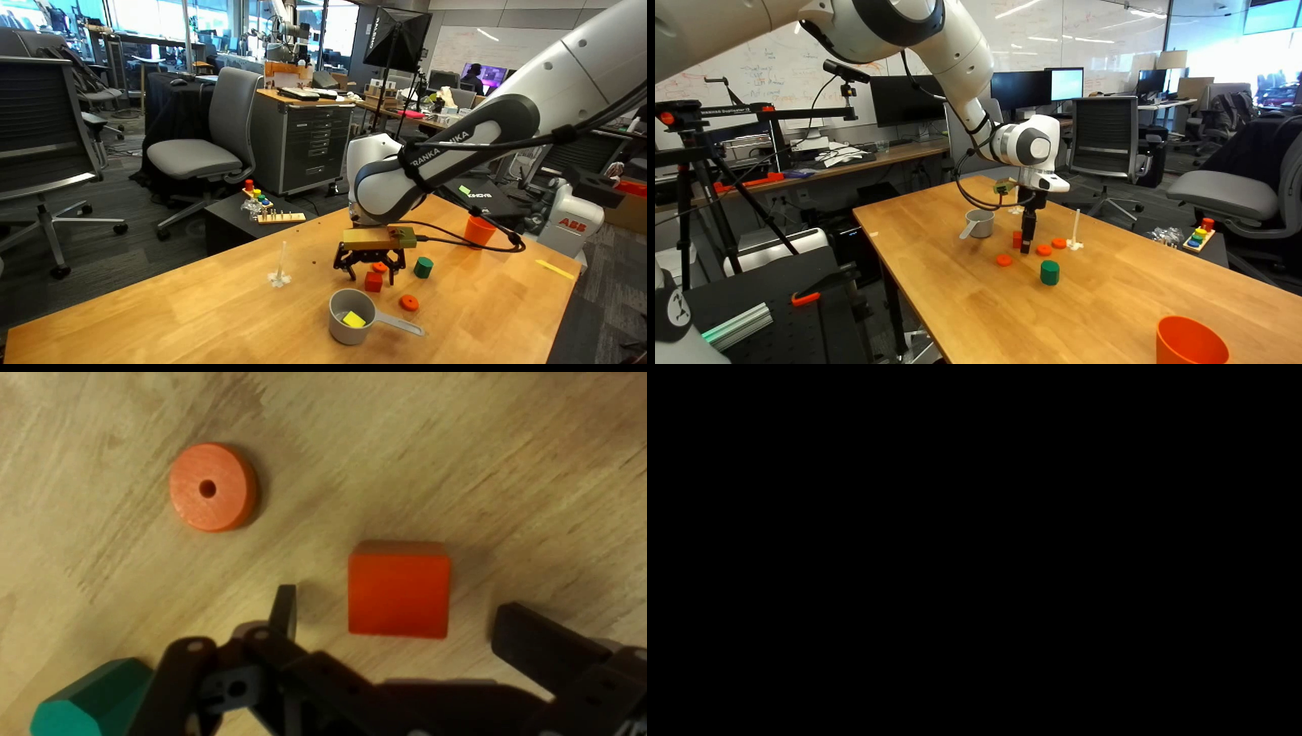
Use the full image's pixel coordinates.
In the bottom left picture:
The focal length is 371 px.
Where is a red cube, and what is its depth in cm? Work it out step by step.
Location: (399, 595)
Edges: (348, 586), (449, 591)
Size in pixels = √((449 − 348)² + (591 − 586)²) = 101 px
Real size ≈ 3.3 cm
Distance from the camera = focal length × real size / size in pixels = 371 × 3.3 / 101 = 12.1 cm
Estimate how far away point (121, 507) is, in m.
0.174
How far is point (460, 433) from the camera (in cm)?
13.9
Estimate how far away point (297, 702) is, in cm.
9.4
